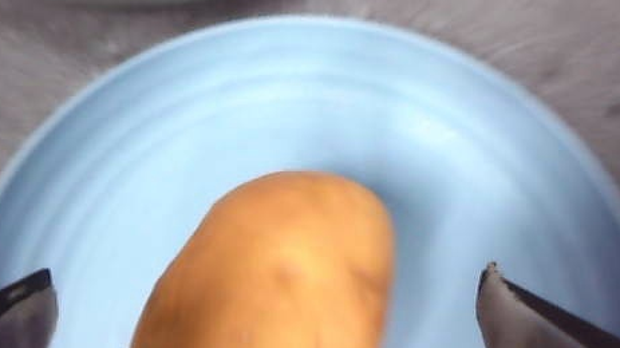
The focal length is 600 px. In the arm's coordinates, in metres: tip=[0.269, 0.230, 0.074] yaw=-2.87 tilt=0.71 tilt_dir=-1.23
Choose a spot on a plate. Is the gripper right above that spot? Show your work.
Plate: at (473, 171)
Where the gripper would land: (269, 288)
Error right in the image ≈ 0.062 m
Error up in the image ≈ 0.045 m
Image right, in the arm's axes = (cos(yaw), sin(yaw)) = (cos(-2.87), sin(-2.87)) = (-0.963, -0.268)
Image up, in the arm's axes = (-sin(yaw), cos(yaw)) = (0.268, -0.963)
Move = error right × image right + error up × image up = 0.062 × (-0.963, -0.268) + 0.045 × (0.268, -0.963) = (-0.048, -0.060) m
New position = tip + move = (0.269, 0.230) + (-0.048, -0.060) = (0.221, 0.170) m
Length of the move = √((-0.048)² + (-0.060)²) = 0.077 m
Lined up (within 0.02 m)? 0.077 ≥ 0.02, so no
